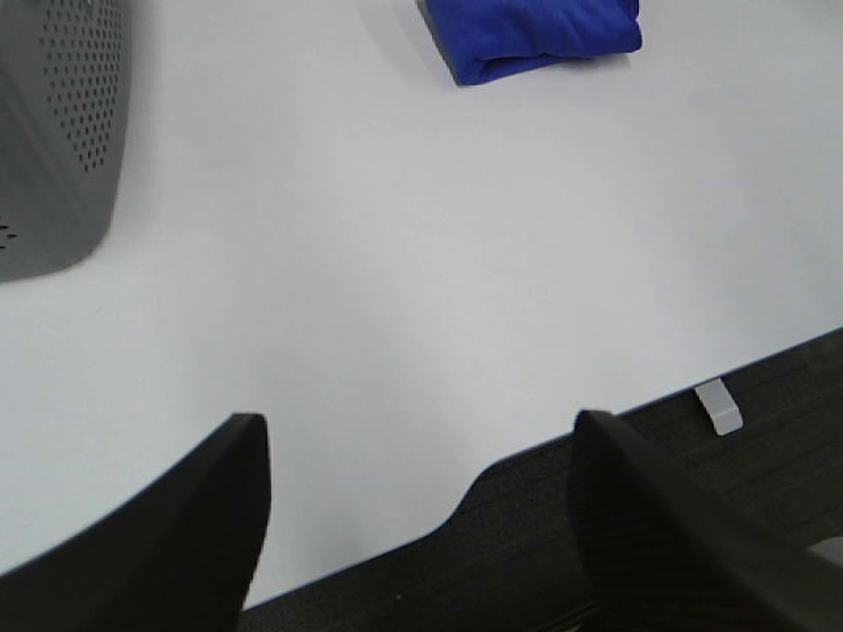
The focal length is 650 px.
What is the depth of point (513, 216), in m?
0.49
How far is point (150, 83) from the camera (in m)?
0.51
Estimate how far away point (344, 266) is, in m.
0.46
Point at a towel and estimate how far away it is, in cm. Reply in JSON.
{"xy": [493, 38], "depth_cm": 52.2}
